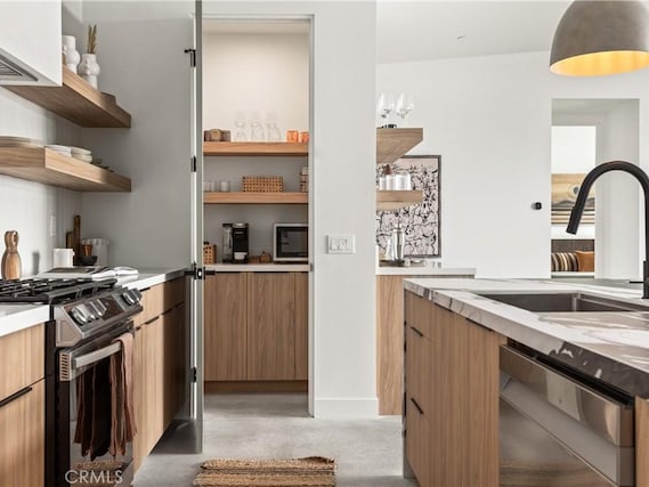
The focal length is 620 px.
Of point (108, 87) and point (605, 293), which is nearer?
point (605, 293)

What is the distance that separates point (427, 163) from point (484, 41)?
1258 millimetres

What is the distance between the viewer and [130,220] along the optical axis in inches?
149

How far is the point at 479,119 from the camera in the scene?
6.36 m

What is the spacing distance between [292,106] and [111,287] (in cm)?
320

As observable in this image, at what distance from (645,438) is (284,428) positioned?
9.85ft

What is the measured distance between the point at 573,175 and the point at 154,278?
298 inches

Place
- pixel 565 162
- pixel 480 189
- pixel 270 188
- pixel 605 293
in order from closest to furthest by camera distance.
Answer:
1. pixel 605 293
2. pixel 270 188
3. pixel 480 189
4. pixel 565 162

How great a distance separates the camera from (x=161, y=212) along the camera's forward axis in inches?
149

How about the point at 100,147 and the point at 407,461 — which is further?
the point at 100,147

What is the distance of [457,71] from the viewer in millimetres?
6350

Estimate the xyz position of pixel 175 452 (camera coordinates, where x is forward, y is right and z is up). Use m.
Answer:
(3.17, -0.76, -1.07)

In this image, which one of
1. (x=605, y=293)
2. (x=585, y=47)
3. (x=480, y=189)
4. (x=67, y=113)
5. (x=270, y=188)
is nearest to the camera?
(x=605, y=293)

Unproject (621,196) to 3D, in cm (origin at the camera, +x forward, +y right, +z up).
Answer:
(665, 313, 49)

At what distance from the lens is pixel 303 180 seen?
16.3 feet

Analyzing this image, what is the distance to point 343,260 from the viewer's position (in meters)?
3.88

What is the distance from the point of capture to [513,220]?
20.8 feet

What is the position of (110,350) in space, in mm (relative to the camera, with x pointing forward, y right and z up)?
(2036, -706, -353)

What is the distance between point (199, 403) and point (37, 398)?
5.34 feet

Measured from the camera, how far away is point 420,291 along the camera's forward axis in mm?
2372

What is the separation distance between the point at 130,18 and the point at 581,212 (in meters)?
3.07

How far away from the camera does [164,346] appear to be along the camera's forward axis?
3.21m

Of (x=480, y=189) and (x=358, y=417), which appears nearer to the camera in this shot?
(x=358, y=417)
